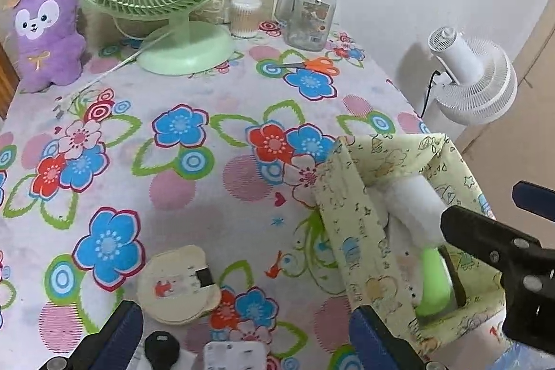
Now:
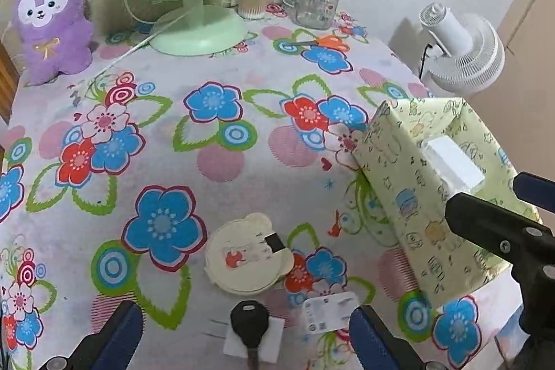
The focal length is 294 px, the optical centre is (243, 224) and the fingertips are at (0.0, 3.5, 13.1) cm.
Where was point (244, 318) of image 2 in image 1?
[156, 346]
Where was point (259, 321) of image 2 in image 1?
[170, 353]
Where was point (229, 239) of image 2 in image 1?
[162, 268]
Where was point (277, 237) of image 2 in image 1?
[208, 272]
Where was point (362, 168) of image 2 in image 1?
[318, 206]
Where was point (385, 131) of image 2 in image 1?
[336, 171]
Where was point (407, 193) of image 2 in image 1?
[352, 241]
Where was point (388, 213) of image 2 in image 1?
[337, 258]
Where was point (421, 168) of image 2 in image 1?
[364, 217]
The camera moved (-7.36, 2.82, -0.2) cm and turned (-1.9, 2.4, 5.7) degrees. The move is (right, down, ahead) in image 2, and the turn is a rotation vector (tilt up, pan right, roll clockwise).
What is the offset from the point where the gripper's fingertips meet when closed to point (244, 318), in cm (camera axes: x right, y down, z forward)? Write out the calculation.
Match in image 1: (156, 346)
Lens distortion: too large to triangulate
Depth ≈ 22.7 cm
Right of the camera ≈ 0.0 cm
Down from the camera ≈ 7.5 cm
From the fingertips = (right, down, depth) - fingertips = (0.0, 7.5, 22.7) - (0.0, 3.5, 13.1) = (0.0, 4.0, 9.6) cm
Between the fingers? no
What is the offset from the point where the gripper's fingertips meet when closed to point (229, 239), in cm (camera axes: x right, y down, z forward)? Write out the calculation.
Match in image 1: (162, 268)
Lens distortion: small
Without the rotation = (162, 268) rotated by (1.9, -2.4, -5.7) degrees = (153, 267)
Parallax in x = 153 - 229 = -76 px
Pixels from centre = 153 - 243 = -90 px
Depth = (focal length * move right - pixels from centre * move ahead) / parallax = (294 * (-7.36) - (-90) * (-0.2)) / (-76) = (-2163.84 - 18) / (-76) = -2181.84 / (-76) = 28.7 cm
Right of the camera = (x - centre x) * depth / focal length = (229 - 243) * 28.7 / 294 = -1.4 cm
Down from the camera = (y - centre y) * depth / focal length = (239 - 224) * 28.7 / 294 = 1.5 cm
From the fingertips = (right, down, depth) - fingertips = (-1.4, 1.5, 28.7) - (0.0, 3.5, 13.1) = (-1.4, -2.0, 15.6) cm
Between the fingers? no
